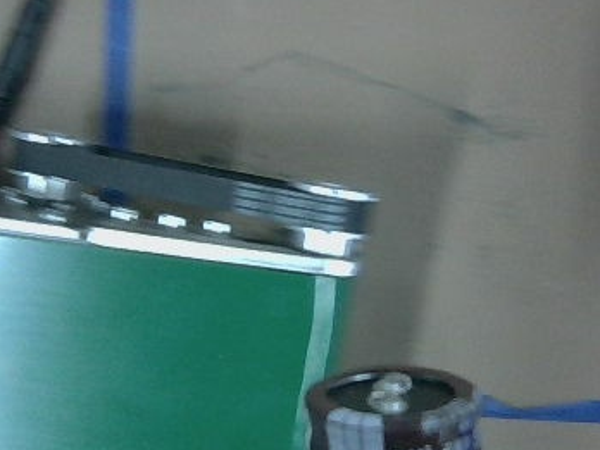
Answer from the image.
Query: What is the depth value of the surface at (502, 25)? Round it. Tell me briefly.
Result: Depth: 29cm.
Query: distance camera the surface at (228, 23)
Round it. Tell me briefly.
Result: Approximately 29cm.
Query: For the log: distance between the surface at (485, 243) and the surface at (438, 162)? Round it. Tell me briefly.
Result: Somewhere around 4cm.
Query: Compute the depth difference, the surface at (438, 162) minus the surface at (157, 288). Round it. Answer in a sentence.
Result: It's 6cm deeper.
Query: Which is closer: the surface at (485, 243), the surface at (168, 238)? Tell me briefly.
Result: Going with the surface at (168, 238).
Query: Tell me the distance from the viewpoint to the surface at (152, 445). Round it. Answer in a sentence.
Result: That's 25cm.
